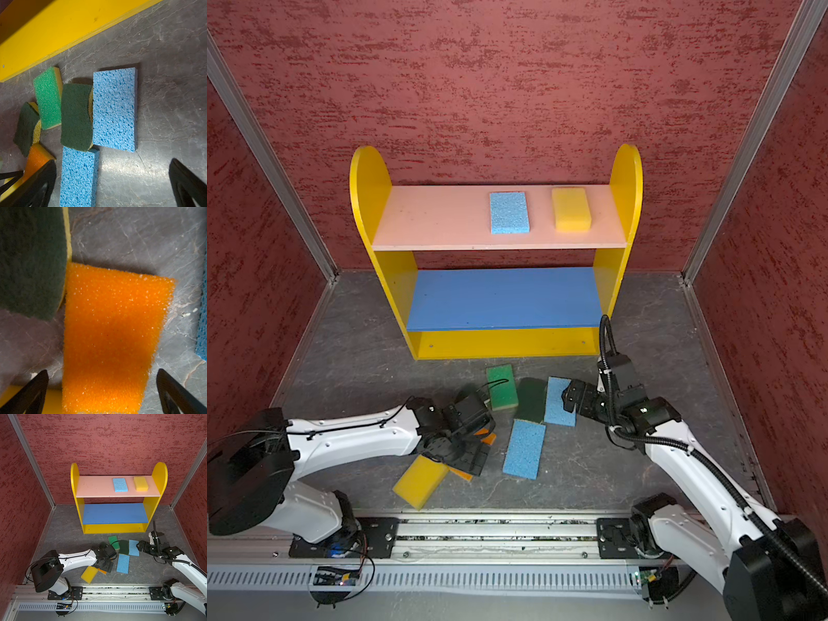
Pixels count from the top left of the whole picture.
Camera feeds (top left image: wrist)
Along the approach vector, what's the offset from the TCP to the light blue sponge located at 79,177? Close to 7.0 cm.
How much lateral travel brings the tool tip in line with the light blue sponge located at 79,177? Roughly 5.7 cm left.
